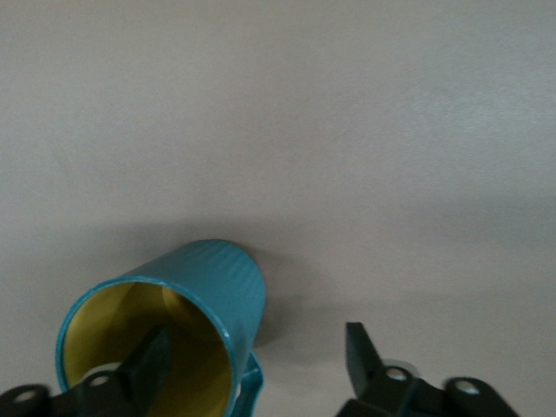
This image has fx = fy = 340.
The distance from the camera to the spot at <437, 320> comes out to 21.7 centimeters.
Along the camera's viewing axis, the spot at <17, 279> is 25.0 centimeters out.
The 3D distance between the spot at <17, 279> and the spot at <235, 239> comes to 17.2 centimeters.
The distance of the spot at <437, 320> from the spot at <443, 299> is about 1.4 centimeters.
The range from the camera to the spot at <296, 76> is 21.4 centimeters.
